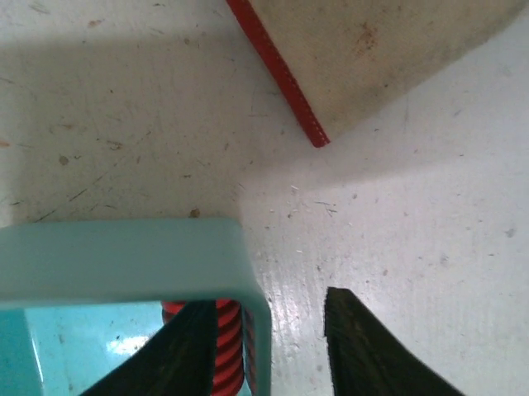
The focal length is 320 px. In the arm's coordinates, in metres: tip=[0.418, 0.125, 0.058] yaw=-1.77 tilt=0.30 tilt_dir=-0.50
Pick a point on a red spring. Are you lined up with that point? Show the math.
Red spring: at (227, 346)
Spot straight below the gripper: (257, 257)
Gap right in the image ~ -0.012 m
Gap up in the image ~ -0.021 m
Image right, in the arm's axes = (cos(yaw), sin(yaw)) = (cos(-1.77), sin(-1.77)) = (-0.198, -0.980)
Image up, in the arm's axes = (-sin(yaw), cos(yaw)) = (0.980, -0.198)
Move = gap right * image right + gap up * image up = -0.012 * (-0.198, -0.980) + (-0.021) * (0.980, -0.198) = (-0.018, 0.016) m
New position = tip + move = (0.418, 0.125) + (-0.018, 0.016) = (0.400, 0.141) m
Distance to move = sqrt((-0.018)**2 + 0.016**2) = 0.024 m
Lined up (within 0.02 m)? 0.024 >= 0.02, so no
